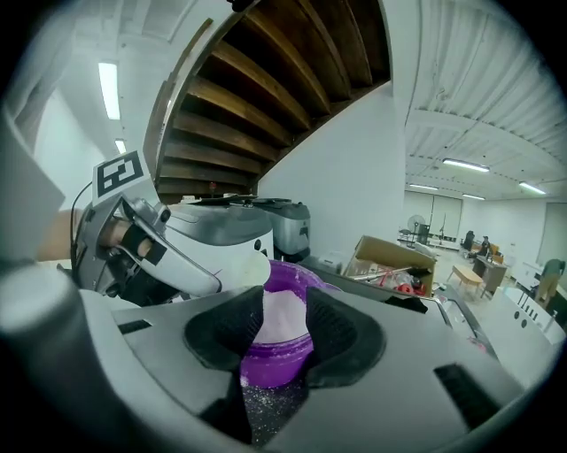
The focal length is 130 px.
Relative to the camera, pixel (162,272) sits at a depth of 3.5 inches.
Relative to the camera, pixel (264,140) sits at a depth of 52.6 inches.
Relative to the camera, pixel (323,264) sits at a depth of 39.2 inches.
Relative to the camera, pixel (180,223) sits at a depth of 16.3 inches.
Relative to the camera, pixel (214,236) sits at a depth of 16.6 inches.
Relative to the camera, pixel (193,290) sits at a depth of 4.0 inches.
